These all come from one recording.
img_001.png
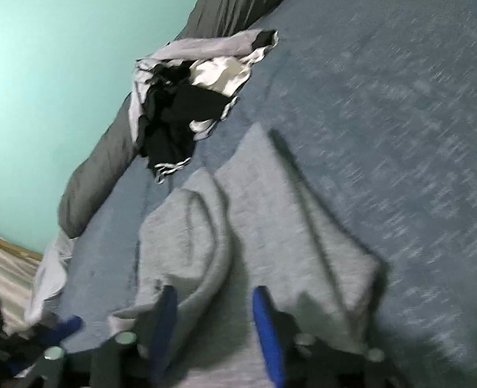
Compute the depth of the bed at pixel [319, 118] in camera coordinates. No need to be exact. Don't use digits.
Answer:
twenty-five centimetres
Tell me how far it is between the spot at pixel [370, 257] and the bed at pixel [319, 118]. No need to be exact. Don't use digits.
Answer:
eighteen centimetres
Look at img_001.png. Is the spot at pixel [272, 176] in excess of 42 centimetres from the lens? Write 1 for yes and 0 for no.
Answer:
0
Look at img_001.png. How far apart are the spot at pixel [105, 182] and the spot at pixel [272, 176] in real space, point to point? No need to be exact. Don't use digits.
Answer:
ninety-eight centimetres
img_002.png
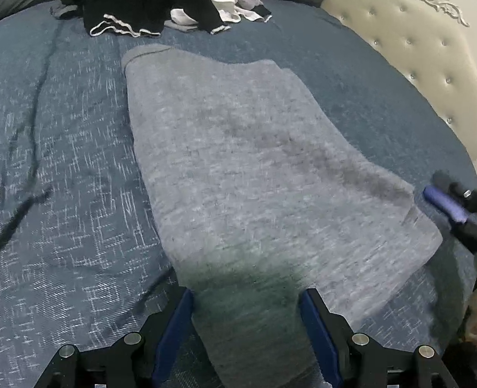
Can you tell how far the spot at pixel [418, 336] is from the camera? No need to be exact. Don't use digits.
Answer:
eighteen centimetres
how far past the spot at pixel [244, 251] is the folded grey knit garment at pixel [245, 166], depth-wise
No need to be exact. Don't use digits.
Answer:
five centimetres
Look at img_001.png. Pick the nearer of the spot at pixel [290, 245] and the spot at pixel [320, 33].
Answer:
the spot at pixel [290, 245]
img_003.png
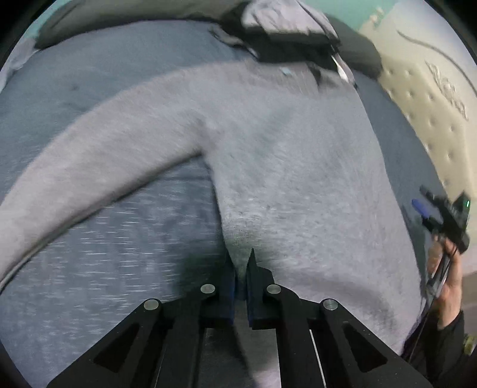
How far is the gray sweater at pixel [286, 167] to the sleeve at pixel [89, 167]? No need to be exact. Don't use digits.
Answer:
twenty-two centimetres
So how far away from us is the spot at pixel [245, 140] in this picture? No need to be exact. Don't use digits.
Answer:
twenty-one centimetres
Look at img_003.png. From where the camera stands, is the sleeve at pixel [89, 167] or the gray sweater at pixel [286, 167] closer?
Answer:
the sleeve
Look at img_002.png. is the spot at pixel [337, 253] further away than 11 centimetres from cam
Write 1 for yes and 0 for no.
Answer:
1
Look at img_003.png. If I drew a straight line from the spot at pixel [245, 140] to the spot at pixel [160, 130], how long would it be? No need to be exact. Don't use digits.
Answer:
ten centimetres
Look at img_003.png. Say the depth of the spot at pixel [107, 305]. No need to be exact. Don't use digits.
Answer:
twelve centimetres
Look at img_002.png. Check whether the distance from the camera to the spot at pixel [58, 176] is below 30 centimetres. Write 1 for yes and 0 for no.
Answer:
1
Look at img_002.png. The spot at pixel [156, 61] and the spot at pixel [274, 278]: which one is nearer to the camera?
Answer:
the spot at pixel [274, 278]
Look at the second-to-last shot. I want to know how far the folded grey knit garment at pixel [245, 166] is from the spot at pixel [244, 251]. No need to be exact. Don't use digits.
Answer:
seven centimetres
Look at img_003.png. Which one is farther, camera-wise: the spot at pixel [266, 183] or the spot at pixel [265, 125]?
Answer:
the spot at pixel [265, 125]
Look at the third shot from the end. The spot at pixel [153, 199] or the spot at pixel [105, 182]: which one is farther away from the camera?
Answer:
the spot at pixel [105, 182]
